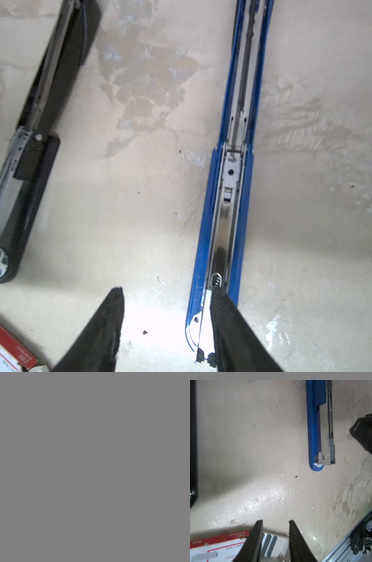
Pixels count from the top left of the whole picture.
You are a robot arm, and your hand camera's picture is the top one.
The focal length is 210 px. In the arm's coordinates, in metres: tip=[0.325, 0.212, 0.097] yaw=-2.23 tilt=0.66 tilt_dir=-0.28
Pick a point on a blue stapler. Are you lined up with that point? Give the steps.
Blue stapler: pixel (224, 225)
Going straight down, the gripper lands at: (191, 263)
Offset right in the image ≈ 0.027 m
Offset up in the image ≈ 0.029 m
Image right, in the arm's axes = (cos(yaw), sin(yaw)) = (cos(-2.23), sin(-2.23)) = (-0.612, -0.790)
Image up, in the arm's axes = (-sin(yaw), cos(yaw)) = (0.790, -0.612)
Move = offset right × image right + offset up × image up = 0.027 × (-0.612, -0.790) + 0.029 × (0.790, -0.612) = (0.006, -0.039) m
Goal = tip + move = (0.325, 0.212) + (0.006, -0.039) = (0.331, 0.173) m
Distance to move = √(0.006² + (-0.039)²) = 0.039 m
Lined up (within 0.02 m)? 0.039 ≥ 0.02, so no
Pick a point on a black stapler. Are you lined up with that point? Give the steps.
Black stapler: pixel (24, 193)
Going straight down, the gripper lands at: (191, 263)
Offset right in the image ≈ -0.164 m
Offset up in the image ≈ 0.056 m
Image right, in the arm's axes = (cos(yaw), sin(yaw)) = (cos(-2.23), sin(-2.23)) = (-0.612, -0.790)
Image up, in the arm's axes = (-sin(yaw), cos(yaw)) = (0.790, -0.612)
Move = offset right × image right + offset up × image up = -0.164 × (-0.612, -0.790) + 0.056 × (0.790, -0.612) = (0.145, 0.095) m
Goal = tip + move = (0.325, 0.212) + (0.145, 0.095) = (0.470, 0.307) m
Distance to move = √(0.145² + 0.095²) = 0.173 m
Lined up (within 0.02 m)? 0.173 ≥ 0.02, so no
